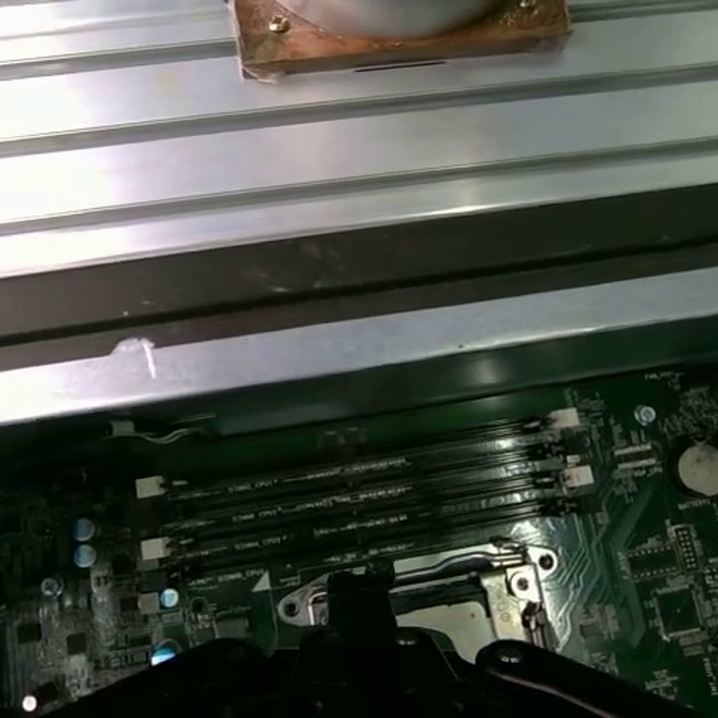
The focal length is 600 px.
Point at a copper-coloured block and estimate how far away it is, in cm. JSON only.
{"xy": [278, 41], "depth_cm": 27.2}
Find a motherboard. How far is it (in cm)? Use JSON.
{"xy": [594, 522], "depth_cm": 22.3}
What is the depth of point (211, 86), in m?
0.276
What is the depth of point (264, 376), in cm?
7.6
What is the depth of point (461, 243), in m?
0.079
